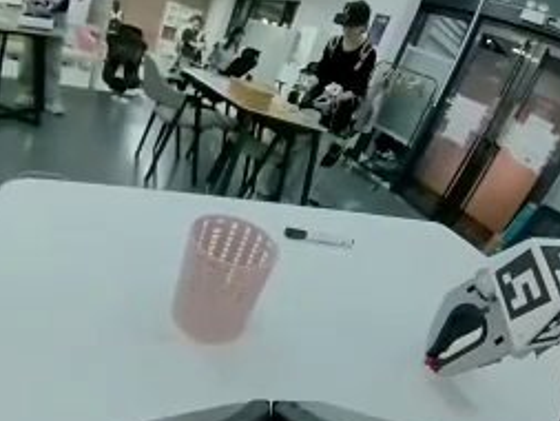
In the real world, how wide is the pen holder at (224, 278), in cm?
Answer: 7.6
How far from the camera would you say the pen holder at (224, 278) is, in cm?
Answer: 29.3
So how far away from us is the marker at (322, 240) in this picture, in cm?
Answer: 62.0
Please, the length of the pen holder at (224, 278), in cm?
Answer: 12.9
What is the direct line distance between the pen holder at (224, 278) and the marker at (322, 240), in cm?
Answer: 35.6
